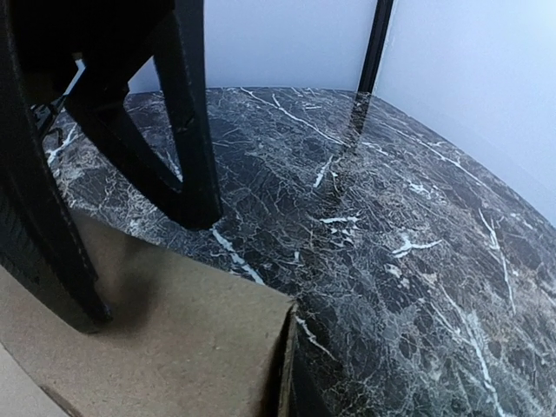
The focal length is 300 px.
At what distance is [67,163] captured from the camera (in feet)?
0.953

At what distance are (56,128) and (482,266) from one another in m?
0.581

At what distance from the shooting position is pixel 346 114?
52.6 centimetres

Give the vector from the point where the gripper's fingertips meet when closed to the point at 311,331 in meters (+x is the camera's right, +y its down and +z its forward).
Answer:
(0.026, 0.026, 0.085)

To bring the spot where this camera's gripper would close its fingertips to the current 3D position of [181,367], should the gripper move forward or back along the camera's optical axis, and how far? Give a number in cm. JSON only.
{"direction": "back", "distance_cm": 4.3}

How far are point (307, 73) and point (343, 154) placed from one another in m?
0.394

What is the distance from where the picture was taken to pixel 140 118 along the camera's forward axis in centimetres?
40.2

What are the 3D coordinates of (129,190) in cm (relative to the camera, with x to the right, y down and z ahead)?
(-13.6, -1.8, 26.5)

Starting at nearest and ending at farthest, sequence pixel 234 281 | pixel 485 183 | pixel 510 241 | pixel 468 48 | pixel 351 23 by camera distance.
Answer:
pixel 234 281, pixel 510 241, pixel 485 183, pixel 468 48, pixel 351 23

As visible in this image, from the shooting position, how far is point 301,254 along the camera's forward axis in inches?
9.10

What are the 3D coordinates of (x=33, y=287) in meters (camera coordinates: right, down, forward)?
(-0.050, 0.016, 0.048)

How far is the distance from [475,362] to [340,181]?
0.230 m

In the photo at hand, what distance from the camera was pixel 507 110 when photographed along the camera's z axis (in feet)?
1.333

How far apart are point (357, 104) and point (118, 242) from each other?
610mm

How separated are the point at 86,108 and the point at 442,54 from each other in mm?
678

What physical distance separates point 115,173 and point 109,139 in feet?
0.729

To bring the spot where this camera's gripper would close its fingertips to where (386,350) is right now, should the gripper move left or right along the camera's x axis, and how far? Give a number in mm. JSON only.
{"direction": "right", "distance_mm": 76}

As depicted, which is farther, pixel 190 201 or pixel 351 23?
pixel 351 23

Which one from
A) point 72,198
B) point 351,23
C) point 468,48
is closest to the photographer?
point 72,198

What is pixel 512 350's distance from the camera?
0.167 m

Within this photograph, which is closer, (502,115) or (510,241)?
(510,241)

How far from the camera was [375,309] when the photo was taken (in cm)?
19.6

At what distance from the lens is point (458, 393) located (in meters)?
0.143

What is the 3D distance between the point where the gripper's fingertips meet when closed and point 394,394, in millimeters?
109

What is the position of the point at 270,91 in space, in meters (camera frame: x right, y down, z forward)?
(0.001, -0.238, 0.573)

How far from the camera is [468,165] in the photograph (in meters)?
0.441

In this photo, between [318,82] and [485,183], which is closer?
[485,183]
